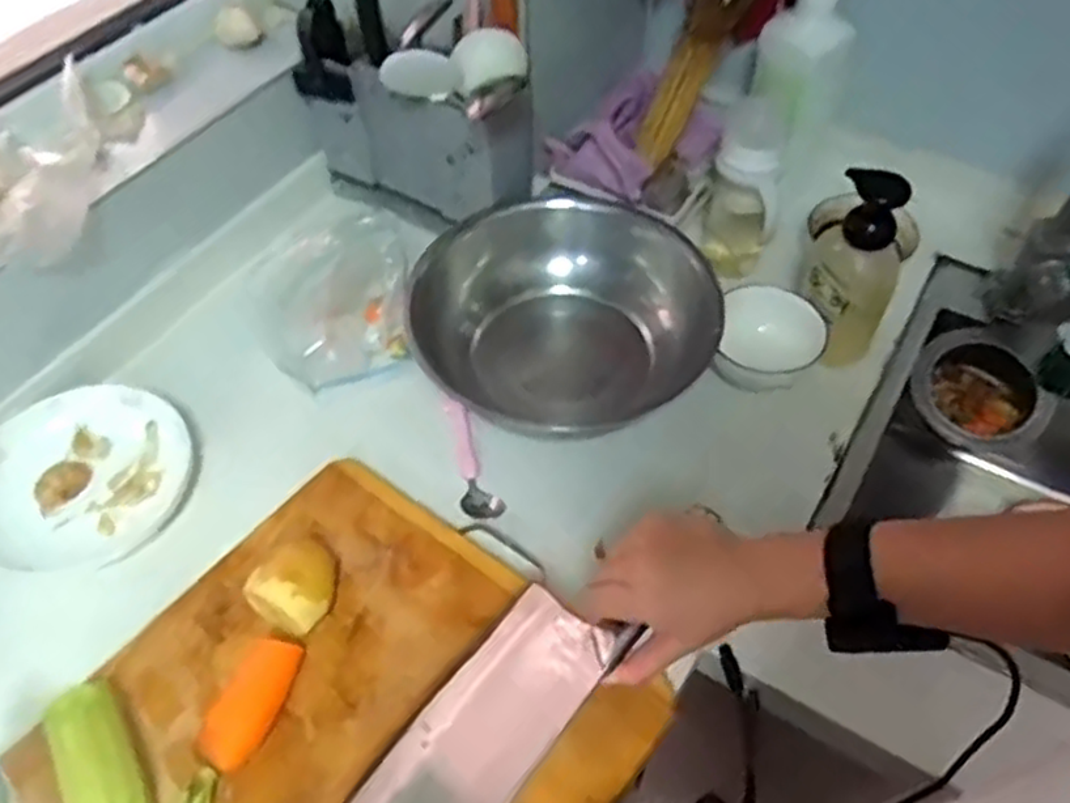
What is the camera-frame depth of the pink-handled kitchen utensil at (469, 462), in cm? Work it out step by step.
Edges: (444, 399), (493, 519)
Real size parallel to the image plane ≈ 11.9 cm
Size in pixels = √((493 - 444)² + (519 - 399)²) = 130 px
Focal length ≈ 860 px
Depth = focal length · real size / size in pixels = 860 · 11.9 / 130 = 78.7 cm
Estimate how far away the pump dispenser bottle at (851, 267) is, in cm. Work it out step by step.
Edges: (908, 182), (821, 362)
Real size parallel to the image plane ≈ 18.6 cm
Size in pixels = √((908 - 821)² + (362 - 182)²) = 200 px
Depth = focal length · real size / size in pixels = 860 · 18.6 / 200 = 80.0 cm
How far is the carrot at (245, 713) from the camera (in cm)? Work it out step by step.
Edges: (293, 642), (211, 765)
Real size parallel to the image plane ≈ 10.6 cm
Size in pixels = √((293 - 211)² + (765 - 642)²) = 148 px
Depth = focal length · real size / size in pixels = 860 · 10.6 / 148 = 61.6 cm
